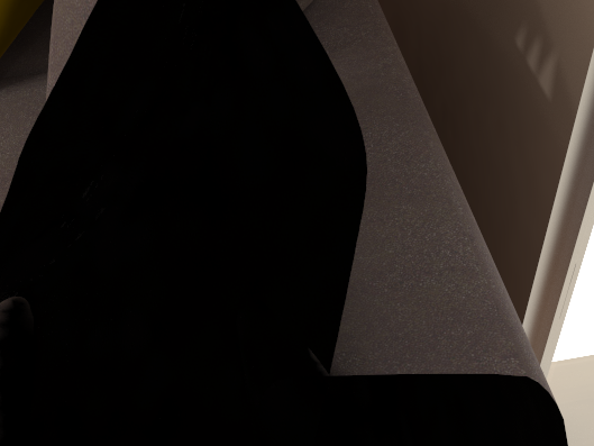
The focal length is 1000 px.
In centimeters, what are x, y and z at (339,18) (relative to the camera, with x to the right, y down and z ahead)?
(5, -25, 123)

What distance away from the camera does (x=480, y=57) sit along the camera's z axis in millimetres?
1542

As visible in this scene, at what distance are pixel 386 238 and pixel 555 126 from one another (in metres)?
0.43

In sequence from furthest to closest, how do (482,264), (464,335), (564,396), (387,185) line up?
(564,396), (387,185), (482,264), (464,335)

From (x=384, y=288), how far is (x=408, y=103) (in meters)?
0.27

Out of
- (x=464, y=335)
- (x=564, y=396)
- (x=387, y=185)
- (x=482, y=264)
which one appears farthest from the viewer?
(x=564, y=396)

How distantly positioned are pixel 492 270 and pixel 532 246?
0.50 metres

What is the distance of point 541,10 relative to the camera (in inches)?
50.5

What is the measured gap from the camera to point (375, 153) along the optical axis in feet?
3.47

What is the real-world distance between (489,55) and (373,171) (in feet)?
1.78

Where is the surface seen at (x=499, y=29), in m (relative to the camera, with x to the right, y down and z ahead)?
(0.29, -0.28, 1.44)

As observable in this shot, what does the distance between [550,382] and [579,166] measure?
16.5 inches

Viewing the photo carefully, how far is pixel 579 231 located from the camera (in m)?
1.34

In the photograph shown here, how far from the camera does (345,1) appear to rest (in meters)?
1.25

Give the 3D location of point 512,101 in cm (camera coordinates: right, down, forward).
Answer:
(31, -17, 143)

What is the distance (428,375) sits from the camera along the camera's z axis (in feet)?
4.41

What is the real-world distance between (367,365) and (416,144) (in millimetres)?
296

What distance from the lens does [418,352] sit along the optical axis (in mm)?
882

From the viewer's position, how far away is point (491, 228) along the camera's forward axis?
161 centimetres

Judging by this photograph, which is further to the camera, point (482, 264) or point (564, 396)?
point (564, 396)

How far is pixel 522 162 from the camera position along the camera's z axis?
4.69 feet

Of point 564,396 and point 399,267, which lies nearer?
point 399,267
